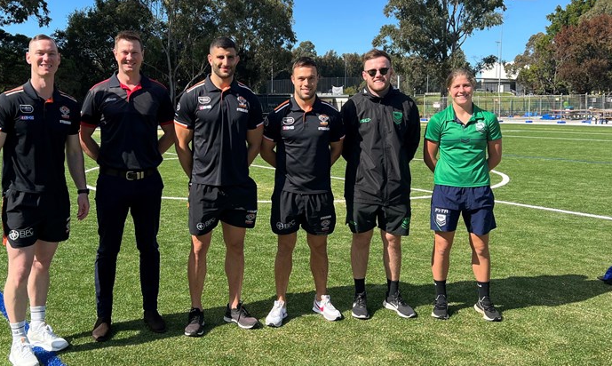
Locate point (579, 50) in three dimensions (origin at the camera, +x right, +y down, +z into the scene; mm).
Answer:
(28628, -13901, 59268)

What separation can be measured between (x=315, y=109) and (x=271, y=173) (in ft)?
28.9

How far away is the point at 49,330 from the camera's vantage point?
12.9 feet

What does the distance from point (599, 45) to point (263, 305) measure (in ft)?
209

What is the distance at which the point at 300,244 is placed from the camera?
23.0 ft

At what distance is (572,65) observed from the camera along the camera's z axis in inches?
2361

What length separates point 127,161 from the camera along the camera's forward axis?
3.96 m

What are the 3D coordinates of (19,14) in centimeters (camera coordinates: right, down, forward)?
(-1909, -1120, 3767)

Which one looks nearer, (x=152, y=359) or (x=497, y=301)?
(x=152, y=359)

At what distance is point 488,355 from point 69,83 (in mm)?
40675

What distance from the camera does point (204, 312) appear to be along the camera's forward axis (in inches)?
184

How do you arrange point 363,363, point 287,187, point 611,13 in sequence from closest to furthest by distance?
point 363,363 < point 287,187 < point 611,13

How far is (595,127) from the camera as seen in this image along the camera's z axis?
33.9 metres

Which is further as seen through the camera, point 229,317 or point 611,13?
point 611,13

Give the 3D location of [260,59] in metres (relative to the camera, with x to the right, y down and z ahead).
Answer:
(-4.17, -11.39, 52.07)

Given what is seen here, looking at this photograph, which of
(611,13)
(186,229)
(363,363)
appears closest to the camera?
(363,363)

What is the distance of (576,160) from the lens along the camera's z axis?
15.9 metres

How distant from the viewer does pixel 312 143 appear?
4.29m

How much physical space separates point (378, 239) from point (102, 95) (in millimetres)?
4236

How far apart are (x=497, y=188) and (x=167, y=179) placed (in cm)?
683

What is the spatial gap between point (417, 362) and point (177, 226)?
4.77 metres

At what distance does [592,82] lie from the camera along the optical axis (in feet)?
196
